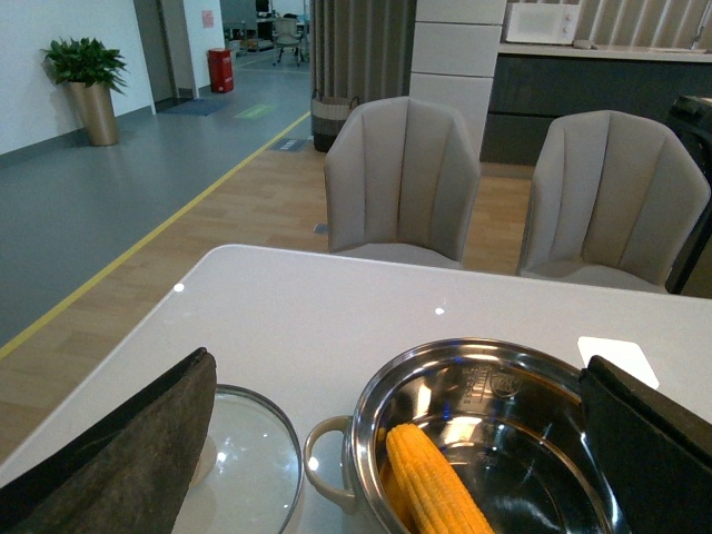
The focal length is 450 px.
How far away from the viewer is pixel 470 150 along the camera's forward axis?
131.6 cm

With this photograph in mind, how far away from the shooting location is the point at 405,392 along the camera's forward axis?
402 millimetres

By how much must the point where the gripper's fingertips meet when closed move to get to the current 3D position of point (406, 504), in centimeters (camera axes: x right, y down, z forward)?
(2.9, 14.9, 22.4)

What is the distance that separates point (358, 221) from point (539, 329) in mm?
896

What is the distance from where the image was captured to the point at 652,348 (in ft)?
2.156

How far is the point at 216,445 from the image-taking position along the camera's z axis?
49.0cm

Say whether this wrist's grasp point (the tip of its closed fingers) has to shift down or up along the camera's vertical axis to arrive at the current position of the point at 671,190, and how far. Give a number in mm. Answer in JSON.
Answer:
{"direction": "up", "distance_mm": 254}

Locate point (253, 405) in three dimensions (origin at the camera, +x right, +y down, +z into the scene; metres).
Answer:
(-0.124, 0.160, 0.538)

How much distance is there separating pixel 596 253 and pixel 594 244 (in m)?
0.031

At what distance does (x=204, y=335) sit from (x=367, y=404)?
37.2 centimetres

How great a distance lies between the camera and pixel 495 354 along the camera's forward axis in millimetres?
423

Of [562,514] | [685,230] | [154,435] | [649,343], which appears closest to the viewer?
[154,435]

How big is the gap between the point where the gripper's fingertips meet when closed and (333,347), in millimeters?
550

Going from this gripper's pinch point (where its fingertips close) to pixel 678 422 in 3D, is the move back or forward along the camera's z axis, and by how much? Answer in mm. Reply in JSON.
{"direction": "back", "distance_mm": 26}

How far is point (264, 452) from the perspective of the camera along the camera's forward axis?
19.04 inches

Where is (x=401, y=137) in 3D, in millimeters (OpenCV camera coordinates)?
(147, -436, 1420)

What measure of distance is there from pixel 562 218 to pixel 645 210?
231 mm

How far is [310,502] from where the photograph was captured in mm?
437

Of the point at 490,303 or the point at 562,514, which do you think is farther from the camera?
the point at 490,303

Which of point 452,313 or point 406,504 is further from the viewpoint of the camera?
point 452,313

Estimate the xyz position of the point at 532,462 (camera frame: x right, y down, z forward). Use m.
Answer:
(0.166, 0.177, 0.414)

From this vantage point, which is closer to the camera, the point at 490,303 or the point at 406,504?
the point at 406,504

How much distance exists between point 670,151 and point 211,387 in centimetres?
150.4

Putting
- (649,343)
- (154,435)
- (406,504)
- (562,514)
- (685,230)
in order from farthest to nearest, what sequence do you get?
(685,230) → (649,343) → (562,514) → (406,504) → (154,435)

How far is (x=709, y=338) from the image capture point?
67.8 cm

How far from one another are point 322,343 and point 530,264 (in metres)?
0.961

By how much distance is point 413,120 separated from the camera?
4.604 feet
